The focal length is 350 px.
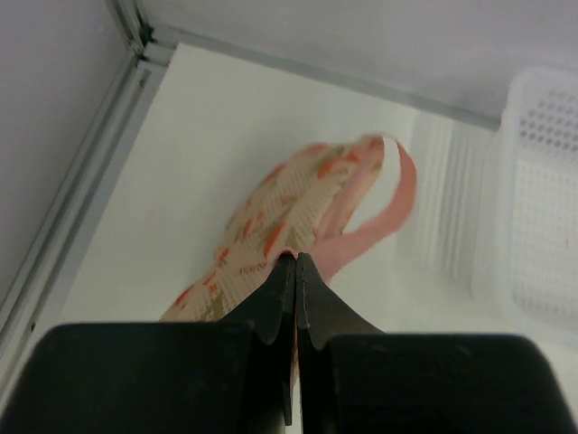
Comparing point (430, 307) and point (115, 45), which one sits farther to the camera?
point (115, 45)

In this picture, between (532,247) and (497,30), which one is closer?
(497,30)

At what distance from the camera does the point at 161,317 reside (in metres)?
0.326

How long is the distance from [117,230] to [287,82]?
264mm

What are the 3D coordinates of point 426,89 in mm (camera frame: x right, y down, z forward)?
(166, -159, 438)

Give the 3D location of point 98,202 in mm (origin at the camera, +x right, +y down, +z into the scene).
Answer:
(-211, -16, 379)

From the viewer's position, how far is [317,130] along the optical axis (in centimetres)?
42.5

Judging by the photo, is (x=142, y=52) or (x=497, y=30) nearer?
(x=497, y=30)

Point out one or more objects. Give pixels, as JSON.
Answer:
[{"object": "bag", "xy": [289, 199]}]

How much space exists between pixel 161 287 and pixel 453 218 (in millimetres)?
331

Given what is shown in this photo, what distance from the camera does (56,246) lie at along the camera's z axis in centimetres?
36.3

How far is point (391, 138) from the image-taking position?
1.412 ft

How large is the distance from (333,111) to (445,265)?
0.223 m

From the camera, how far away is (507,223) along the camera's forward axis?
11.71 inches

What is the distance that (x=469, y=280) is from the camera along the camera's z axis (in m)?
0.387

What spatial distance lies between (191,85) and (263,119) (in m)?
0.098

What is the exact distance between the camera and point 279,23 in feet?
1.322

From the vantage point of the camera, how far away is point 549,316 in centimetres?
38.1
